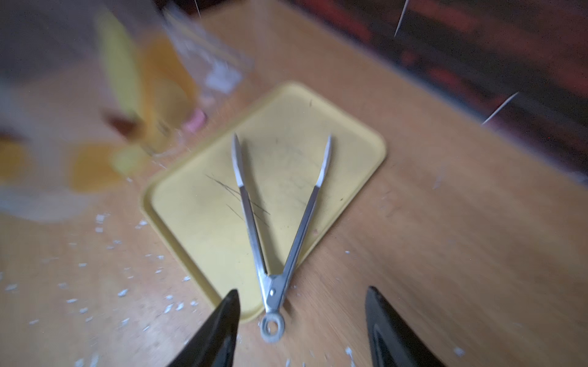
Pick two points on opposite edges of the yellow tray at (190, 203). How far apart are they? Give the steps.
Actual span ≈ 31.8 cm
Edges: (187, 270), (326, 100)
Apparent span = √((326 - 187)² + (270 - 100)²) = 220 px
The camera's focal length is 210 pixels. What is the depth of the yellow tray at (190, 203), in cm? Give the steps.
Depth = focal length × actual span / apparent span = 210 × 31.8 / 220 = 30.4 cm
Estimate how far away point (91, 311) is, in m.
0.221
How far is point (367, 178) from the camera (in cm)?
29.3
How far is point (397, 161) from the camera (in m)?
0.313
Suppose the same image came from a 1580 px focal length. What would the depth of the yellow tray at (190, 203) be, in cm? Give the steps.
Depth = focal length × actual span / apparent span = 1580 × 31.8 / 220 = 228.4 cm
